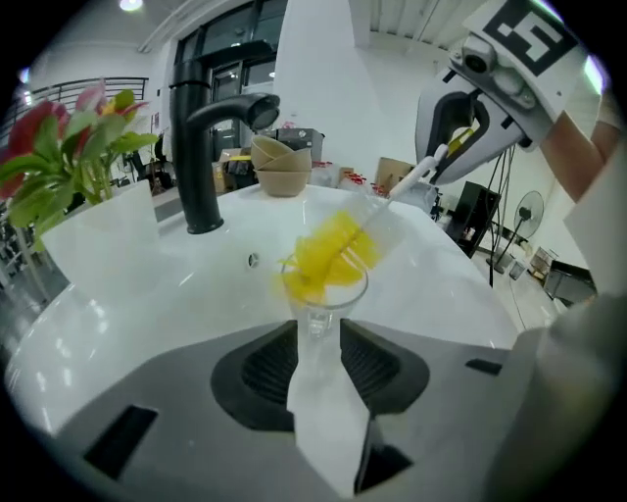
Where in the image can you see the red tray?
I can't spot any red tray.
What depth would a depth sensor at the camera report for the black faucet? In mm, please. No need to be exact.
The depth is 102 mm.
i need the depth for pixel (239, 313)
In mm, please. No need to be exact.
Around 84 mm.
